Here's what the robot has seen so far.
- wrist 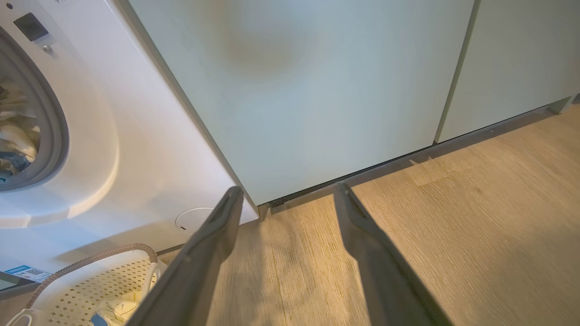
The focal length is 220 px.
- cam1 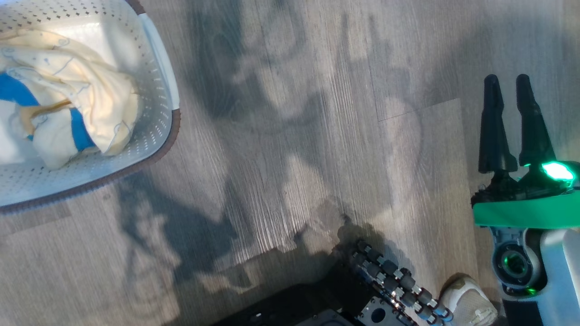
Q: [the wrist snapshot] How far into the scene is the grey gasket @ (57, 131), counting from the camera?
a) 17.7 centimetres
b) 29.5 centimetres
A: b) 29.5 centimetres
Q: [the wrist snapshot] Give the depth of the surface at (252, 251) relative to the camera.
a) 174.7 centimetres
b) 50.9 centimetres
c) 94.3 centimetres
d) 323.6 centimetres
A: b) 50.9 centimetres
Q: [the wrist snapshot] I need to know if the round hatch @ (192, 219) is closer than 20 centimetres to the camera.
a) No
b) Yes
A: a) No
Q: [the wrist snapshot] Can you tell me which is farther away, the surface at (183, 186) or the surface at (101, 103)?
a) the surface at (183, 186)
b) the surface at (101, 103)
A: a) the surface at (183, 186)
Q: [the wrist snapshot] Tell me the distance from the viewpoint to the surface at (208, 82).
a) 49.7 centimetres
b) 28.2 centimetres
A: b) 28.2 centimetres
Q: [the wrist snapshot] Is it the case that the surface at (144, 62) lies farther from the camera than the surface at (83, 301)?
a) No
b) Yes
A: a) No
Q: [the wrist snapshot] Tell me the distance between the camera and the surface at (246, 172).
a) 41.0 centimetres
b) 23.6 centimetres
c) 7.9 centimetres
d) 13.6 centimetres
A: a) 41.0 centimetres
